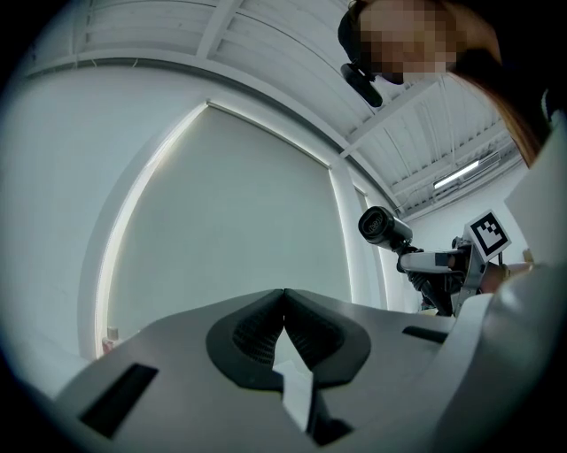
lens-to-pixel x=306, y=187 distance - 124 centimetres
pixel x=387, y=136 distance to camera - 152 centimetres
d(pixel x=395, y=287, the dryer located at x=384, y=226) - 231 centimetres
direct distance pixel x=306, y=187–pixel x=315, y=223 - 38 centimetres
